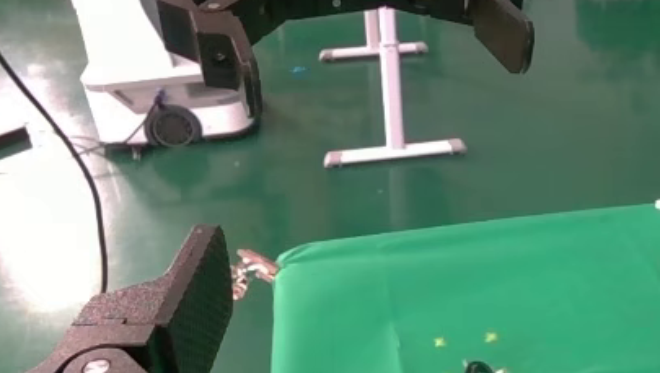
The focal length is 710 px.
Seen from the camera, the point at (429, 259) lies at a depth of 95 centimetres.
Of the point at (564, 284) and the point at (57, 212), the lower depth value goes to the point at (564, 284).
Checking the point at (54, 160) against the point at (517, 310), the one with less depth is the point at (517, 310).
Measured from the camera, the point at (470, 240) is 97 centimetres away.
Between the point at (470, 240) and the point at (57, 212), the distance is 132 centimetres.
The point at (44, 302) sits 163 centimetres from the camera.
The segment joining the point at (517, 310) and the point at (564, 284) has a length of 8 centimetres.
